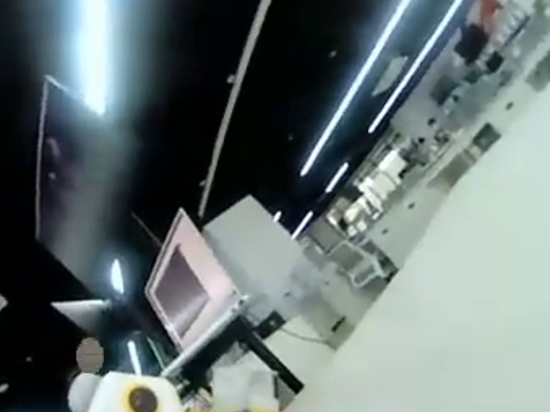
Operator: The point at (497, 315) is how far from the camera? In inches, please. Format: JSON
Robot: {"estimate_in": 8.5}
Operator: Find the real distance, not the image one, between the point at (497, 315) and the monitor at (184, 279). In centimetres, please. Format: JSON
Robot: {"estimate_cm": 67.9}
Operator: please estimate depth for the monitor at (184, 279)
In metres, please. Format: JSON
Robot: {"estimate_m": 0.764}
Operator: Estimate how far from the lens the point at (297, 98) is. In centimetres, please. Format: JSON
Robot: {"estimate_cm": 422.5}
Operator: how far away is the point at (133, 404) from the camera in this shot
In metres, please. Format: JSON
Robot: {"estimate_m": 0.184}
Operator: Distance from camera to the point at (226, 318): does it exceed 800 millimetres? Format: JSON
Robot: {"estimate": false}
